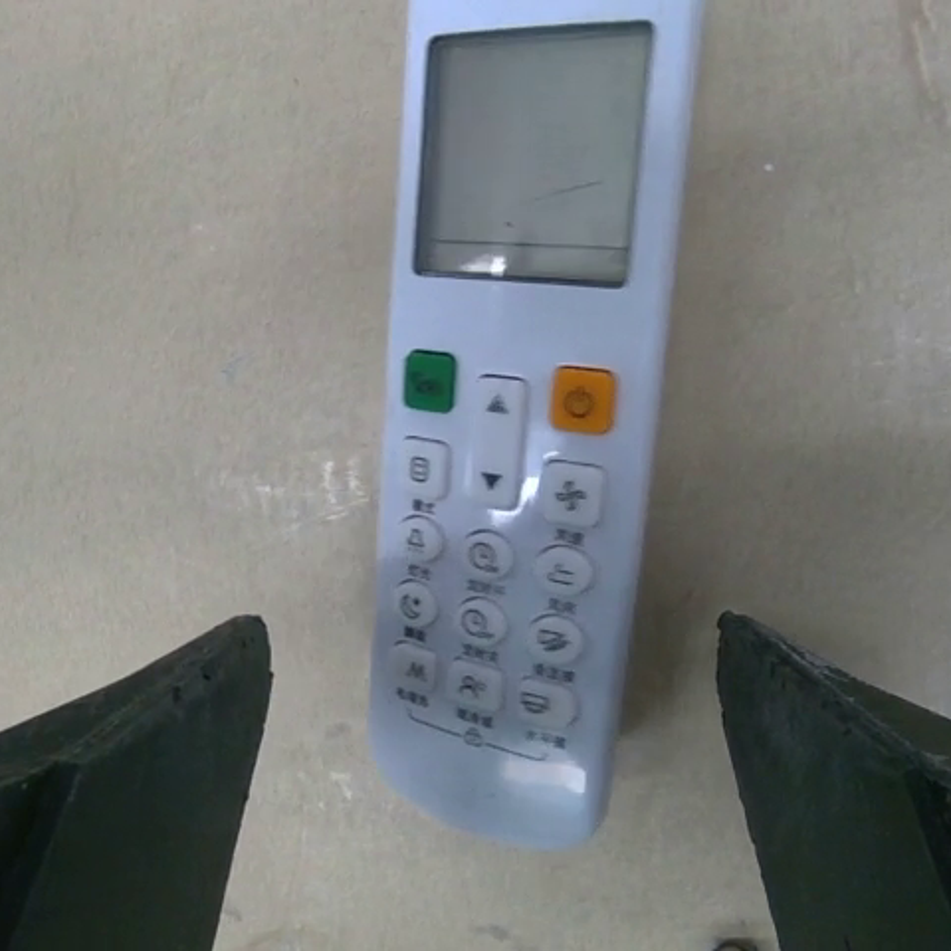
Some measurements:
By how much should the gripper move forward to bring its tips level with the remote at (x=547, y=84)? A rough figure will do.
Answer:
46 mm
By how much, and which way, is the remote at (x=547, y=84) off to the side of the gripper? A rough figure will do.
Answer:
right: 8 mm
